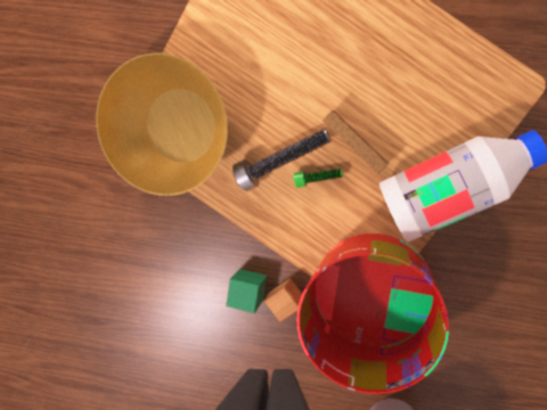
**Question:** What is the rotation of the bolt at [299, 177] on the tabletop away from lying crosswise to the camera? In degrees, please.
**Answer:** around 11°

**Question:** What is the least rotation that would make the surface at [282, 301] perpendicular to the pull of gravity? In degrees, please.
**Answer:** around 0°

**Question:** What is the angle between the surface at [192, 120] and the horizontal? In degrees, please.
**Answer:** around 0°

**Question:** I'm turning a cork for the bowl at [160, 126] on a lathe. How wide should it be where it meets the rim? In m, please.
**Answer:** around 0.126 m

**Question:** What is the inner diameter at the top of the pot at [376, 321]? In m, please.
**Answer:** around 0.124 m

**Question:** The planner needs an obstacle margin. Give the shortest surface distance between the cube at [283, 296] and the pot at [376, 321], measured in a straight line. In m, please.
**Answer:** around 0.010 m

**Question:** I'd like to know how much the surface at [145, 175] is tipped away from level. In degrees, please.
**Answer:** around 59°

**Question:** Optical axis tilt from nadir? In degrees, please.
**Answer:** around 18°

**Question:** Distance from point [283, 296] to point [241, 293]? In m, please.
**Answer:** around 0.043 m

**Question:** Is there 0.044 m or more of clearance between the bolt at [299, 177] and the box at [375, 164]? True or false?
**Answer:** false

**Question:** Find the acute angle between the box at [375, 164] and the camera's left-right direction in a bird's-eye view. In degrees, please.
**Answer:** around 42°

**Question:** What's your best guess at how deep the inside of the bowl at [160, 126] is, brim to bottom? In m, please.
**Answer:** around 0.041 m

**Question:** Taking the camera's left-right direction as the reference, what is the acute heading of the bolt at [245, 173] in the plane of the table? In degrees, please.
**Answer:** around 27°

